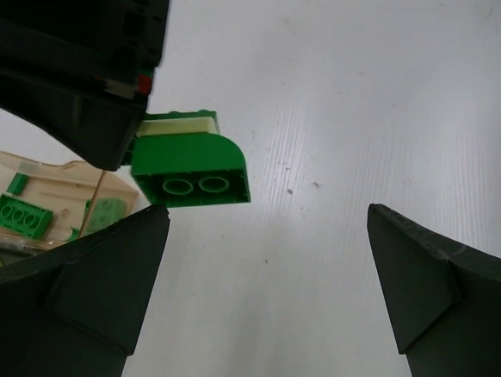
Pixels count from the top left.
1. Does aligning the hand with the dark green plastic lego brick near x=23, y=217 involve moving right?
Nope
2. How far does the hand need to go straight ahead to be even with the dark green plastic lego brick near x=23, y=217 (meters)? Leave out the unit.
0.103
